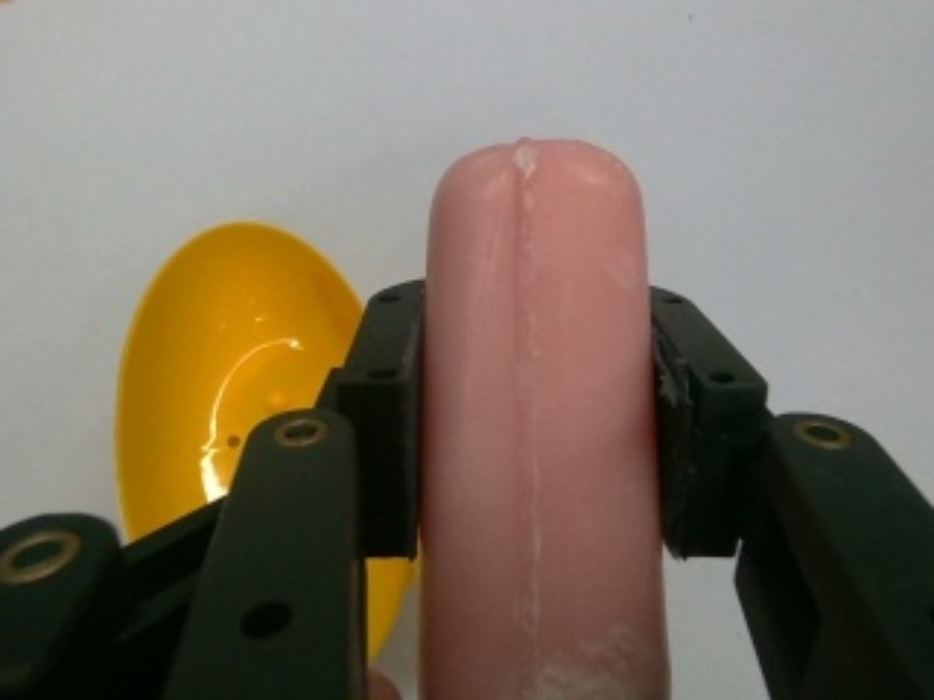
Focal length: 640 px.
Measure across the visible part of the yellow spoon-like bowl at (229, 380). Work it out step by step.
Physical size ≈ 7.5 cm
Edges: (118, 458), (317, 253)
Size in the image = √((317 - 118)² + (458 - 253)²) = 286 px
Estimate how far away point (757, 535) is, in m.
0.08
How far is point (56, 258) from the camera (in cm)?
23.4
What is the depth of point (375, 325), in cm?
9.5
